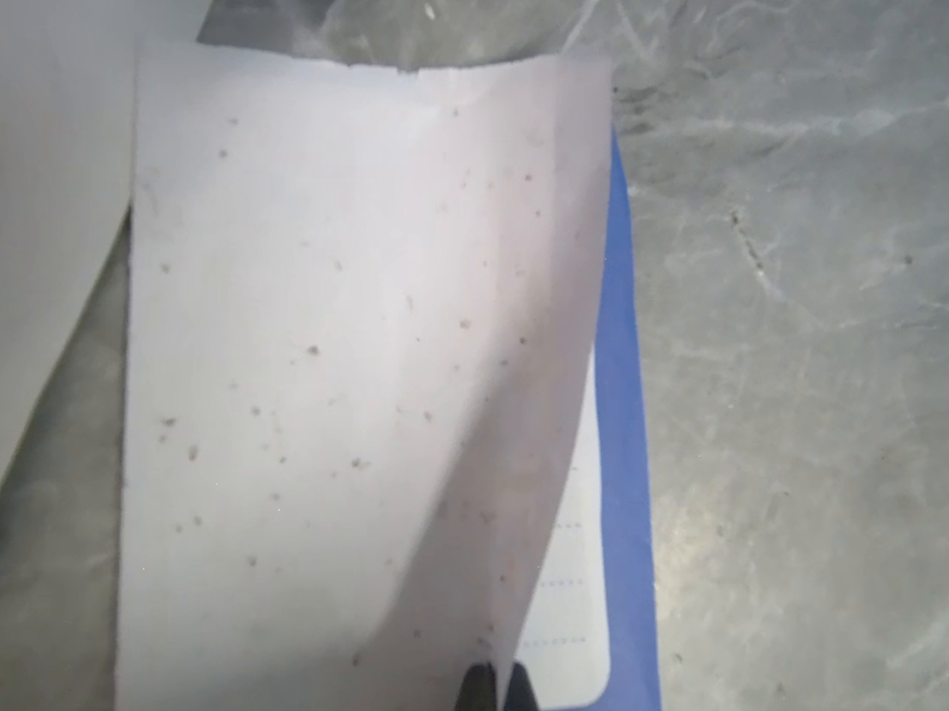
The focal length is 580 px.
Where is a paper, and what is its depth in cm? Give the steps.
Position in the image: (366, 251)
Endpoints: (125, 467), (564, 483)
Span in the image = √((564 - 125)² + (483 - 467)²) = 439 px
Physical span ≈ 7.1 cm
Distance = focal length × physical span / span in the image = 580 × 7.1 / 439 = 9.4 cm
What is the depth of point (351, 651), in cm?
9.3
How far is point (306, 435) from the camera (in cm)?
9.5
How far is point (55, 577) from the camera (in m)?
0.086
